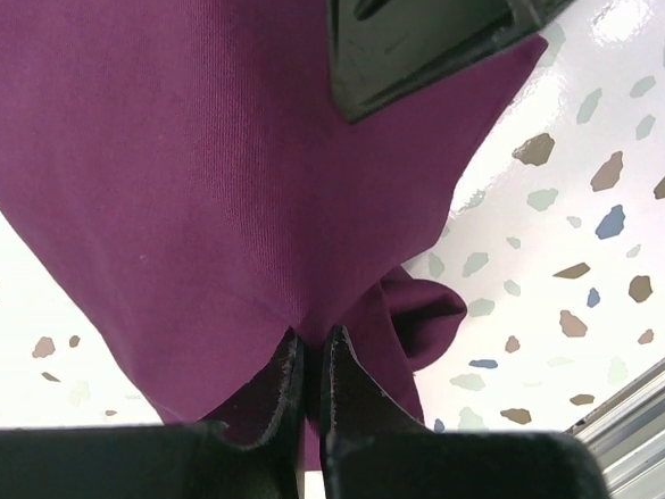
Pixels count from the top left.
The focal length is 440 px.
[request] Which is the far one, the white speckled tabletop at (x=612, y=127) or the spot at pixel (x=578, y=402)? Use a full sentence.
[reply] Of the white speckled tabletop at (x=612, y=127) and the spot at pixel (x=578, y=402), the one farther from the camera is the spot at pixel (x=578, y=402).
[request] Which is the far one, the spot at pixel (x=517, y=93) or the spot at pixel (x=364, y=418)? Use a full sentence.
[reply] Of the spot at pixel (x=517, y=93) and the spot at pixel (x=364, y=418), the one farther from the camera is the spot at pixel (x=517, y=93).
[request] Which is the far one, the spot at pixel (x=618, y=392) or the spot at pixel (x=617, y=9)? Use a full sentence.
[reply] Of the spot at pixel (x=618, y=392) and the spot at pixel (x=617, y=9), the one farther from the camera is the spot at pixel (x=618, y=392).
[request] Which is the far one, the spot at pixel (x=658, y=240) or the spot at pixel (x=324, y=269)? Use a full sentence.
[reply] Of the spot at pixel (x=658, y=240) and the spot at pixel (x=324, y=269), the one farther from the camera is the spot at pixel (x=658, y=240).
